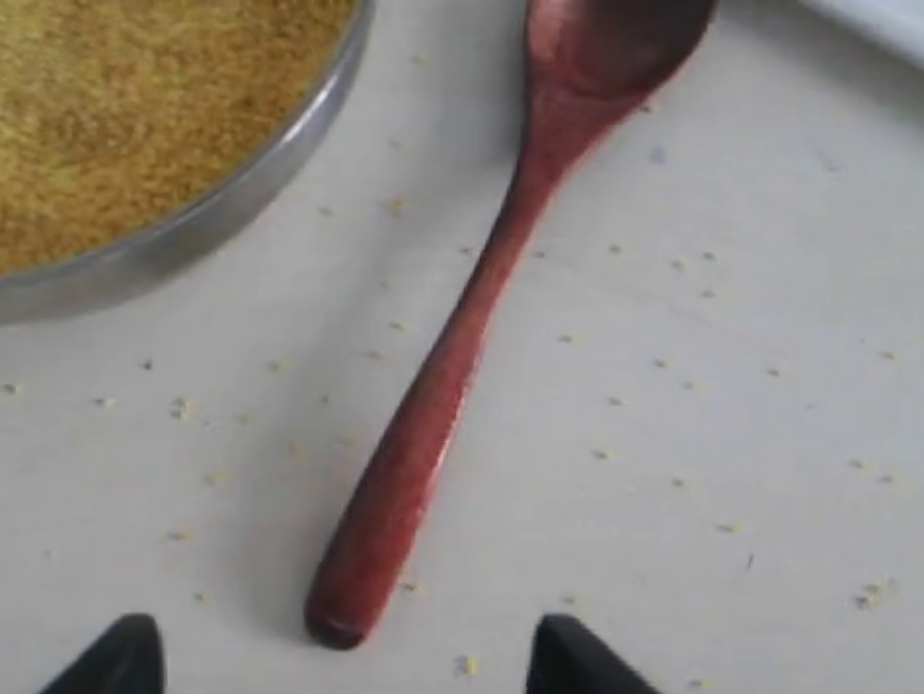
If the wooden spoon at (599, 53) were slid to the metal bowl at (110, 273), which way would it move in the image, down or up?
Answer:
Down.
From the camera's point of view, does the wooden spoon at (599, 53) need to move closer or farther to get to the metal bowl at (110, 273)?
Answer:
Closer.
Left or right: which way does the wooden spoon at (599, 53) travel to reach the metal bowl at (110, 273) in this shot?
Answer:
Left.
